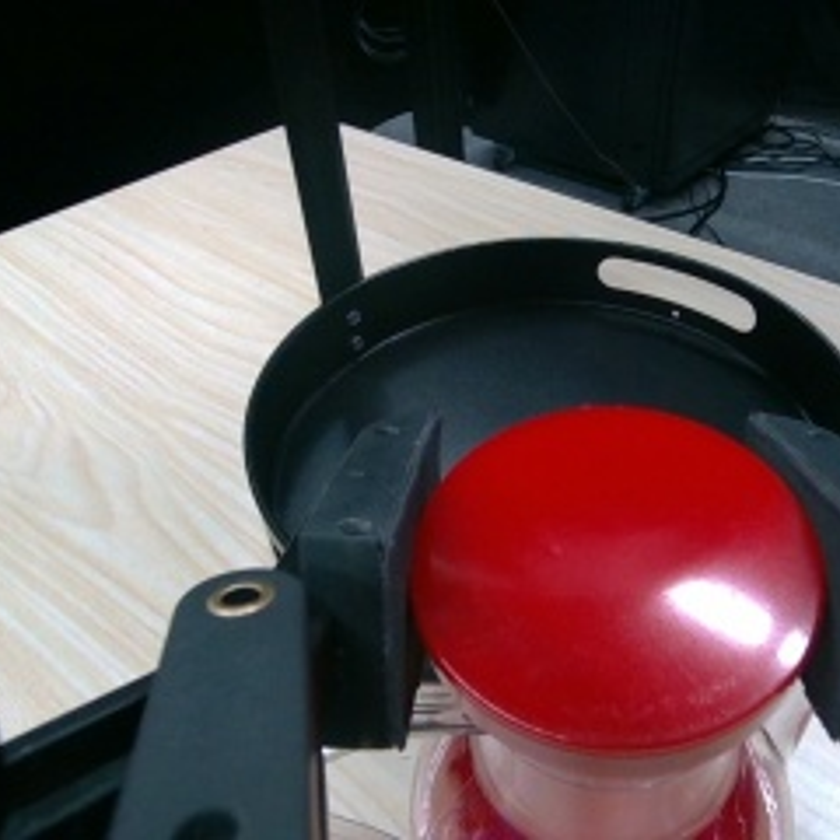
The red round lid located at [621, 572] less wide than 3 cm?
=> No
